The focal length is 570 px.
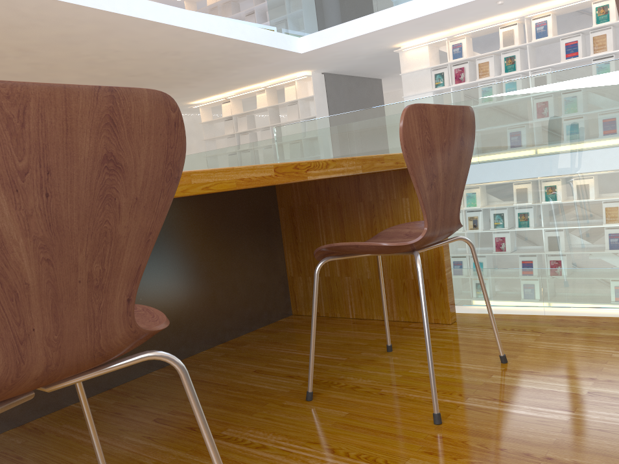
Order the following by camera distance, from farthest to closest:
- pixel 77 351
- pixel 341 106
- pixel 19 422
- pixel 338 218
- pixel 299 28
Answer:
pixel 341 106
pixel 299 28
pixel 338 218
pixel 19 422
pixel 77 351

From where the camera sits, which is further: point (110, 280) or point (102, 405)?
point (102, 405)

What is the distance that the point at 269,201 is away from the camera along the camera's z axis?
2.37 meters

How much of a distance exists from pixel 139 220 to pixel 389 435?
0.78 meters

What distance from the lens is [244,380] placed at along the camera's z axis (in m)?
1.69

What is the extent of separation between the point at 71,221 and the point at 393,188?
1.54 m

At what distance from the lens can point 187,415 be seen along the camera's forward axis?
4.85 feet

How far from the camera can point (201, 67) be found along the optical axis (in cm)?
847

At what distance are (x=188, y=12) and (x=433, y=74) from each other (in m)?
3.54

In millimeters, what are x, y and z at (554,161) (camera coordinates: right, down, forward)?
(792, -227, 1857)

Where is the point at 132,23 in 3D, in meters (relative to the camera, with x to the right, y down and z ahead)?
(-1.97, -2.32, 6.42)

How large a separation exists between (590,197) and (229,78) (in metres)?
8.15

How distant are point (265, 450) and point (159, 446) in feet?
0.87

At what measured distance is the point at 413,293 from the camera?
207cm

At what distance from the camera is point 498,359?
159 cm

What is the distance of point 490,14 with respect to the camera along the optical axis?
7278 millimetres

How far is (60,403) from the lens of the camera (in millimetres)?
1642

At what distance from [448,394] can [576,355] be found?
415 millimetres

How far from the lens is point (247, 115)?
10724mm

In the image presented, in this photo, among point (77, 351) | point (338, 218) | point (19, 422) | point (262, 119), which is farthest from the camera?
point (262, 119)

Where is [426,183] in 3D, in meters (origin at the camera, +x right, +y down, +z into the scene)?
(0.26, -0.11, 1.29)

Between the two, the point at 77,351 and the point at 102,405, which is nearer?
the point at 77,351

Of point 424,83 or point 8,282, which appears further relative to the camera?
point 424,83
